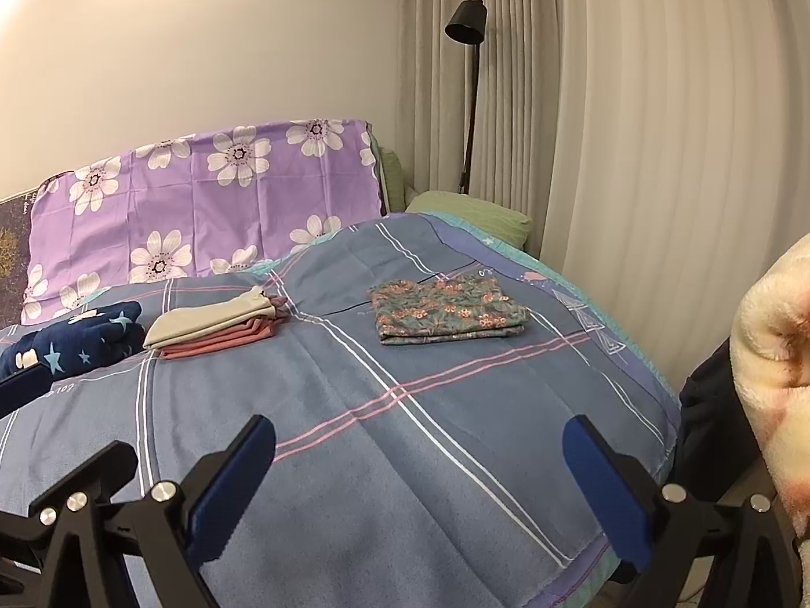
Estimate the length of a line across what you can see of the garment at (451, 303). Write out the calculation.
Actual size ≈ 21.6 cm
Endpoints: (373, 310), (511, 298)
Apparent size = √((511 − 373)² + (310 − 298)²) = 139 px
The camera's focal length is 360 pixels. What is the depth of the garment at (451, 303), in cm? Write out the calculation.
Depth = focal length × actual size / apparent size = 360 × 21.6 / 139 = 55.9 cm
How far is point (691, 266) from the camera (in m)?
0.725
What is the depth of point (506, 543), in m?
0.248
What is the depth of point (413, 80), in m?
1.411
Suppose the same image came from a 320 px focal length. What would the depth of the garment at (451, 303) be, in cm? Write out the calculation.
Depth = focal length × actual size / apparent size = 320 × 21.6 / 139 = 49.7 cm
